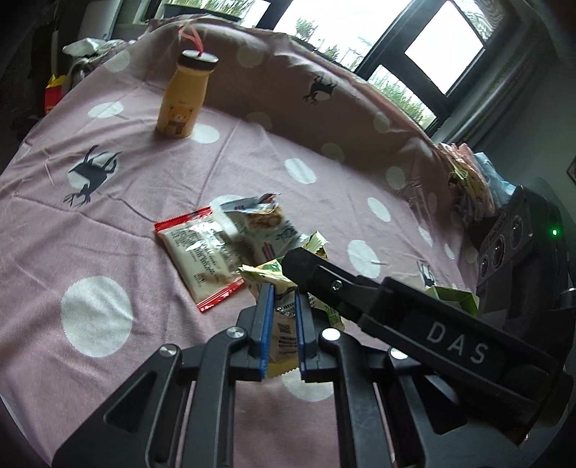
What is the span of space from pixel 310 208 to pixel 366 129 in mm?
364

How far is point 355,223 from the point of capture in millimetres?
381

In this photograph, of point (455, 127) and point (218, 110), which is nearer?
point (218, 110)

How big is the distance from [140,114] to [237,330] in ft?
1.319

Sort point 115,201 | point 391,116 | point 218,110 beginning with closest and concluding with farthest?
1. point 115,201
2. point 218,110
3. point 391,116

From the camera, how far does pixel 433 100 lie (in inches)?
39.95

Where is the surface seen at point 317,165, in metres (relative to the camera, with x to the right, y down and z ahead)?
(0.061, -0.149, 0.453)

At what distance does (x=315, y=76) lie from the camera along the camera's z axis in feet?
1.473

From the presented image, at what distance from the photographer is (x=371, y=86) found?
0.531 m

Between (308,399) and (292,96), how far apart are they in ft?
1.883

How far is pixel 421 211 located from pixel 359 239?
37.0 centimetres

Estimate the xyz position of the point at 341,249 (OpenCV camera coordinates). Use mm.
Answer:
(77, 20, 317)

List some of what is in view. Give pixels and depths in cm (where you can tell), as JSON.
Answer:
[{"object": "red-edged clear packet", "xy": [202, 252]}, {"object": "pale yellow-green snack packet", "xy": [283, 331], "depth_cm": 11.8}, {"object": "blue-white packet", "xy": [266, 223], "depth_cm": 22.5}, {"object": "yellow bear bottle", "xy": [184, 101], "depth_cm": 25.8}, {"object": "pink spotted cloth", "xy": [108, 216], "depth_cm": 17.0}]

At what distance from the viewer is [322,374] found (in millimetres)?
61

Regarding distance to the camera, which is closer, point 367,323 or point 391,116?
point 367,323

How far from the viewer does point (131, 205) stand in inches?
7.59

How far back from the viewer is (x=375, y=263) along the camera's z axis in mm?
338

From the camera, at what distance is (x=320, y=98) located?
0.476 metres
